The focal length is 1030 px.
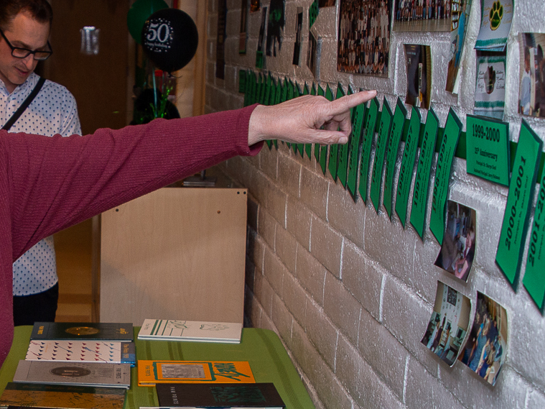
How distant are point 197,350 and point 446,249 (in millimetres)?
1312

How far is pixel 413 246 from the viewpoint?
5.40 feet

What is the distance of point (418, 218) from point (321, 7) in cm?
91

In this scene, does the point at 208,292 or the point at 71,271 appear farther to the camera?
the point at 71,271

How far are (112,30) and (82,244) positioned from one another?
957 cm

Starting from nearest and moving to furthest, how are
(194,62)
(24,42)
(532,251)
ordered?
(532,251) < (24,42) < (194,62)

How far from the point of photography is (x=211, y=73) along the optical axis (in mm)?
4939

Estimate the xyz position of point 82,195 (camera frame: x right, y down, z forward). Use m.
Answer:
(-0.32, -0.02, 1.75)

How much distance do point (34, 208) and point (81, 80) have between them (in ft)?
52.0

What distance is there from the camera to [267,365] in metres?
2.56

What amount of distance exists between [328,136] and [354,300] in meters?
0.49

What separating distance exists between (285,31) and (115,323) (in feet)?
3.07

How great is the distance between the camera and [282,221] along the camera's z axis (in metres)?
2.89

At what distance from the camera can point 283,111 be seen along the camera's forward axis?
171cm

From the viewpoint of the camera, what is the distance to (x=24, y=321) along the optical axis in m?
3.13

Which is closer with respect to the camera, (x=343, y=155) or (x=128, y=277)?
(x=343, y=155)

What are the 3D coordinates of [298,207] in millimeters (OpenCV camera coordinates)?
(62, 9, 2658)

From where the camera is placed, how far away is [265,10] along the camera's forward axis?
3234 mm

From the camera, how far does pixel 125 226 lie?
3.37m

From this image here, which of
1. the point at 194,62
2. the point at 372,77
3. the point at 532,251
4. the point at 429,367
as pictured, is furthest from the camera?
the point at 194,62

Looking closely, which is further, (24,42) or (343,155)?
(24,42)

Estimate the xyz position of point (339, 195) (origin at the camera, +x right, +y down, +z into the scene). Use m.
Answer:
(0.13, -0.02, 2.19)

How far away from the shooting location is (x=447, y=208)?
1476 millimetres
